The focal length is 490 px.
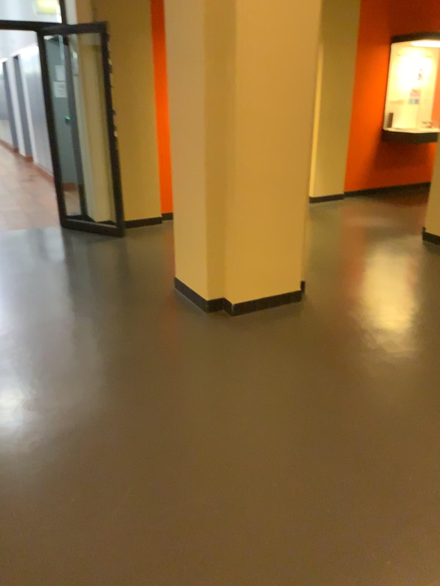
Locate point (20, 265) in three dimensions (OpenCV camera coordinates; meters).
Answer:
(-1.73, -0.18, 4.27)

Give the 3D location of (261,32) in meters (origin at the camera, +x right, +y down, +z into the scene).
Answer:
(0.24, -1.43, 2.75)

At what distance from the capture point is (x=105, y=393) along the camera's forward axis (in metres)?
2.45

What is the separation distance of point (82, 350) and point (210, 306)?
946 mm

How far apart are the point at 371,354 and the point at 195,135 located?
170 cm

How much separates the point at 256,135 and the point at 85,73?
8.40 feet

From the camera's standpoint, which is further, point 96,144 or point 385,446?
point 96,144

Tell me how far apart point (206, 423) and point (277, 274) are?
4.71 ft

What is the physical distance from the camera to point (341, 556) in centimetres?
159

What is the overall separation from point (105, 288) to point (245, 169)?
149cm

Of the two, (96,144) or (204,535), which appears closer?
(204,535)

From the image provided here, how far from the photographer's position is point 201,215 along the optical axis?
3201 millimetres

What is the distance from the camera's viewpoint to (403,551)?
160cm

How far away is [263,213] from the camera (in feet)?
10.3

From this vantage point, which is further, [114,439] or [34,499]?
[114,439]

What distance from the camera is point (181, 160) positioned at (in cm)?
324

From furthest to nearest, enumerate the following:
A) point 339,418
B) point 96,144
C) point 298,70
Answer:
1. point 96,144
2. point 298,70
3. point 339,418

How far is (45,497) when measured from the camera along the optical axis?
1818 mm

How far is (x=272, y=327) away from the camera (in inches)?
124

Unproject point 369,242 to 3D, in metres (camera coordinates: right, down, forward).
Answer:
(1.52, -0.45, 4.97)

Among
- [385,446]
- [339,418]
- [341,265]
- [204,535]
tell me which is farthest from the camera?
[341,265]

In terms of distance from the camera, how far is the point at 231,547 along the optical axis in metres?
1.62

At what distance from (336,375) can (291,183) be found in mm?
1288
